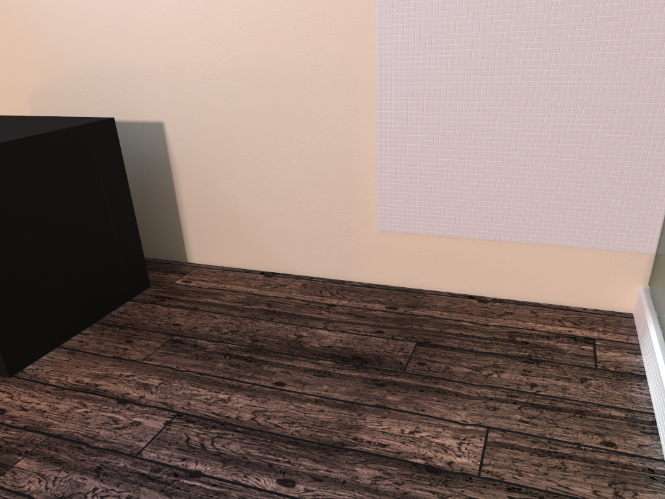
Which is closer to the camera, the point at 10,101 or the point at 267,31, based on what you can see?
the point at 267,31

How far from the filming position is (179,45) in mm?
2440

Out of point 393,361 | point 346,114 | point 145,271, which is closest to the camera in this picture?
point 393,361

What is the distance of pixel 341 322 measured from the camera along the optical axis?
7.49ft

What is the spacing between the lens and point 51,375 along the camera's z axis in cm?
201

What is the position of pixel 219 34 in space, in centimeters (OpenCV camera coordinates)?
(-46, -98, 236)

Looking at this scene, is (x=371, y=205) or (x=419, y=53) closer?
(x=419, y=53)

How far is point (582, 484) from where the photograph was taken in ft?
4.81

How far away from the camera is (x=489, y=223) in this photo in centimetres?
230

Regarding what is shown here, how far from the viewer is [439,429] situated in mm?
1679

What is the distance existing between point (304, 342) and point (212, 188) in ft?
3.14

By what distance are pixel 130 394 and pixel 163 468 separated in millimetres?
397

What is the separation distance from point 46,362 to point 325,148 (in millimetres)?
1353

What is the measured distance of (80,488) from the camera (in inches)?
59.7

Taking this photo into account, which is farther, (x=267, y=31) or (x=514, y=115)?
(x=267, y=31)

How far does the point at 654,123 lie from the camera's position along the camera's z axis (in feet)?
6.39

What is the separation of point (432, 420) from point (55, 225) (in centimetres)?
149

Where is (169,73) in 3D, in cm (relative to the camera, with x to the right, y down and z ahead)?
(-71, -87, 251)

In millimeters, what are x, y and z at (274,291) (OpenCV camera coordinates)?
(-260, 84, 2576)

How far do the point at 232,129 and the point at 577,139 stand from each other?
140cm

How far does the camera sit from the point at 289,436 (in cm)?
167

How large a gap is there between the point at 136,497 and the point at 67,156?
1.28 meters

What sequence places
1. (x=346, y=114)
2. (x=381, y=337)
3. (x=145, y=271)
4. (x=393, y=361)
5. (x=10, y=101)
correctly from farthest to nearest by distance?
(x=10, y=101)
(x=145, y=271)
(x=346, y=114)
(x=381, y=337)
(x=393, y=361)
